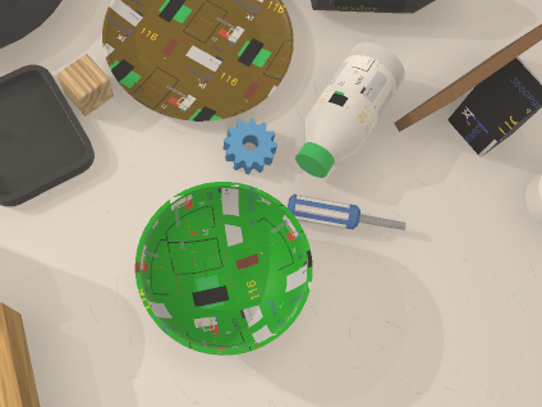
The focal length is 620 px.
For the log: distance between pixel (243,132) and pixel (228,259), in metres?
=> about 0.109 m
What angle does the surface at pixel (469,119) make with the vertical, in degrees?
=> about 0 degrees
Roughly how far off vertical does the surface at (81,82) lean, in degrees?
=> about 90 degrees
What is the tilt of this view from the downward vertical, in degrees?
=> about 21 degrees
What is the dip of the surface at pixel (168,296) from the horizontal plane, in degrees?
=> about 49 degrees
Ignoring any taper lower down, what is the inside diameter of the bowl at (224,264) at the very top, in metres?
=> about 0.121 m
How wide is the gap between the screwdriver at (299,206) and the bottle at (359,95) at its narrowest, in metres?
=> about 0.017 m
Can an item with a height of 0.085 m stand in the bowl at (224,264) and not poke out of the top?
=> no
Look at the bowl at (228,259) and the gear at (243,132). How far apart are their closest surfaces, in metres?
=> about 0.044 m
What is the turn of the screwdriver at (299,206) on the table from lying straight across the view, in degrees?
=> about 9 degrees
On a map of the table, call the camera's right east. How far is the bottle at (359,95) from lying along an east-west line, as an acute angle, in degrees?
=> about 58 degrees
